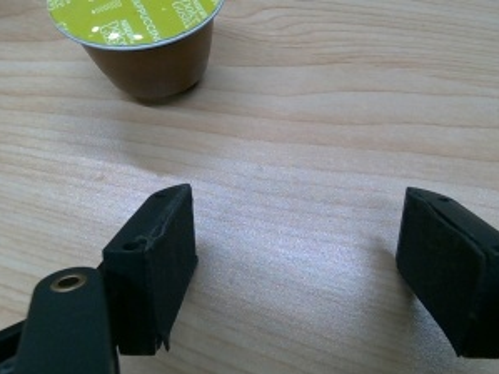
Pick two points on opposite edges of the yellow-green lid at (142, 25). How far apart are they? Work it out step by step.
True size ≈ 4.1 cm
Edge pixels: (57, 25), (204, 25)
Size in the image = 204 - 57 = 147 px
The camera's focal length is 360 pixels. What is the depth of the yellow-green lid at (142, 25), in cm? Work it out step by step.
Distance from the camera = focal length × true size / size in the image = 360 × 4.1 / 147 = 10.0 cm
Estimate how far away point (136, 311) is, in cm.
6.6
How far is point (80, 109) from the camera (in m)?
0.13
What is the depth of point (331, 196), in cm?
11.9
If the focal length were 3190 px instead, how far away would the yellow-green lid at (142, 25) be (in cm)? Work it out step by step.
Distance from the camera = focal length × true size / size in the image = 3190 × 4.1 / 147 = 89.0 cm
